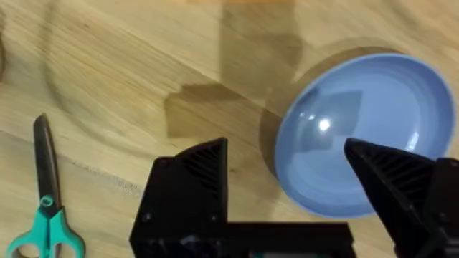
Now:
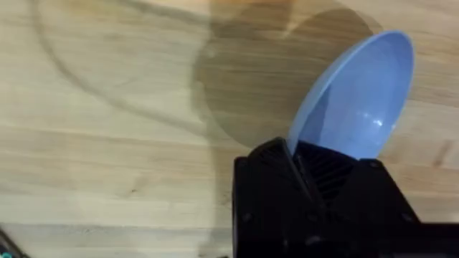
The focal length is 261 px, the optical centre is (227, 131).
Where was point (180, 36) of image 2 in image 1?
[382, 21]
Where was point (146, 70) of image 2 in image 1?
[330, 43]
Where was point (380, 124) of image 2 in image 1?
out of view
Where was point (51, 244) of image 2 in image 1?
[103, 203]
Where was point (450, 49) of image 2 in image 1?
out of view
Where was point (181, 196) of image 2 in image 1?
[274, 193]
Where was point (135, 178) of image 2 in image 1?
[242, 156]
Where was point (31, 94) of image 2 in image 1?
[203, 19]
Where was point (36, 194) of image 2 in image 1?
[127, 136]
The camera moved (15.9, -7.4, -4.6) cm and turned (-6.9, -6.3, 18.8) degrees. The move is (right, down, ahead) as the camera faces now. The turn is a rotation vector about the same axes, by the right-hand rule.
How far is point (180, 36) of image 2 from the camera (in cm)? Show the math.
In image 1: (382, 21)
Lens distortion: small
Corrected for the turn = (382, 21) rotated by (6.9, 6.3, -18.8) degrees = (380, -85)
Parallax in x = 380 − 180 = 200 px
Pixels from centre = 380 − 227 = 153 px
Depth = (focal length × move right − pixels from centre × move ahead) / parallax = (261 × 15.9 − 153 × (-4.6)) / 200 = (4149.9 − (-703.8)) / 200 = 4853.7 / 200 = 24.3 cm
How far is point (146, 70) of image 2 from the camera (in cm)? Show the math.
In image 1: (330, 43)
Lens distortion: small
Corrected for the turn = (330, 43) rotated by (6.9, 6.3, -18.8) degrees = (328, -36)
Parallax in x = 328 − 146 = 182 px
Pixels from centre = 328 − 227 = 101 px
Depth = (focal length × move right − pixels from centre × move ahead) / parallax = (261 × 15.9 − 101 × (-4.6)) / 182 = (4149.9 − (-464.6)) / 182 = 4614.5 / 182 = 25.4 cm
